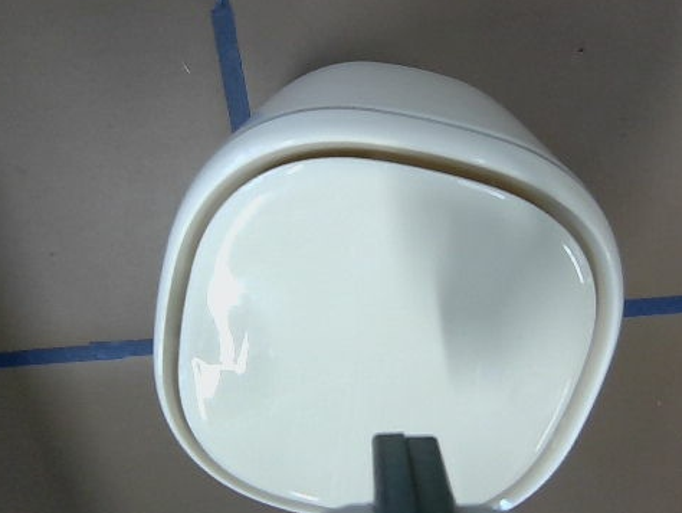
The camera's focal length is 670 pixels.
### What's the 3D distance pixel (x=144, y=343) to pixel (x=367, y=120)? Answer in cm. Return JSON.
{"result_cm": 23.3}

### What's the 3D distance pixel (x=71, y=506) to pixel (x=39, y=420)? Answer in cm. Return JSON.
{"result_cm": 6.4}

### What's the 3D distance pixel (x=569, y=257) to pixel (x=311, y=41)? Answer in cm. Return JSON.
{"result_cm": 16.0}

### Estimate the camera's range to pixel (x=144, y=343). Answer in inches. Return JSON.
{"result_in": 14.0}

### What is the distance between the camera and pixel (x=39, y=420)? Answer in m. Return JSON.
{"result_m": 0.382}

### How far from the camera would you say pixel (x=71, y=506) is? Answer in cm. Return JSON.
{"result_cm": 40.8}

